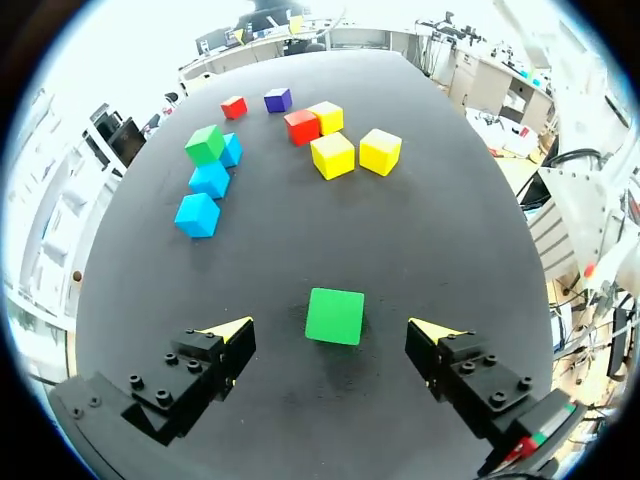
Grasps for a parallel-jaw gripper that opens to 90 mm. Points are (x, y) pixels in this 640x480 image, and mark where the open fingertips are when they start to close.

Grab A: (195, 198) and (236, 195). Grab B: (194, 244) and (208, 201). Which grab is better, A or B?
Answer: B

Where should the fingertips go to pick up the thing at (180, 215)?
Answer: [[180, 247], [230, 199]]

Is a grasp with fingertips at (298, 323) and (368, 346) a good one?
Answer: Yes

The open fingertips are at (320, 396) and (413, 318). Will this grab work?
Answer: No

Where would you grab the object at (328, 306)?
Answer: [[297, 313], [375, 323]]

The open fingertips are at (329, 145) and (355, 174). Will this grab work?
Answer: Yes

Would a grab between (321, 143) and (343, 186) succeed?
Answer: Yes

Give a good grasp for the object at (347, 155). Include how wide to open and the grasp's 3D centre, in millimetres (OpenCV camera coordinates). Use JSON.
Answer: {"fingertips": [[309, 146], [337, 191]], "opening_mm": 74, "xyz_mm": [-7, -77, 196]}

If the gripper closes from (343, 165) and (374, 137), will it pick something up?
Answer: No

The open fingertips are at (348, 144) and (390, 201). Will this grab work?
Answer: No

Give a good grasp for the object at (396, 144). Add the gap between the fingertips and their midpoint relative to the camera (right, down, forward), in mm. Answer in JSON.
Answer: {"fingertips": [[356, 148], [403, 169]], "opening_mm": 54, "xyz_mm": [50, -87, 196]}

